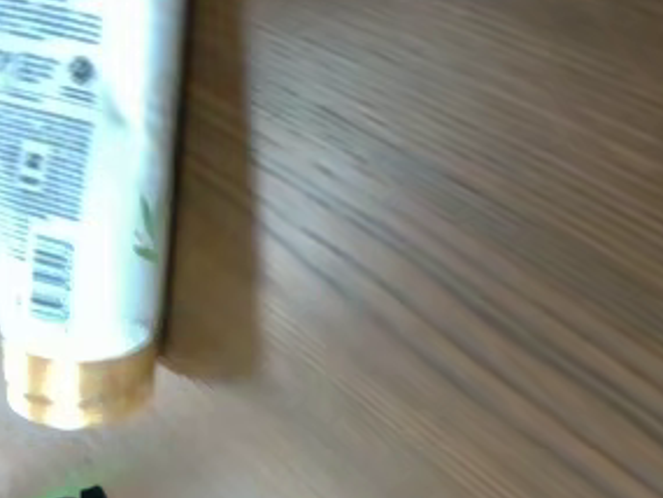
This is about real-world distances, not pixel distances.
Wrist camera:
distance pixel (650, 45) to pixel (215, 317)	15.9 cm
farthest of pixel (505, 240) and pixel (215, 317)	Pixel (215, 317)
measured depth of pixel (650, 45)	13.0 cm
pixel (194, 43) depth estimate	21.7 cm
pixel (289, 296) depth (from camera)	21.7 cm
distance between pixel (108, 173) and pixel (289, 296)	6.4 cm
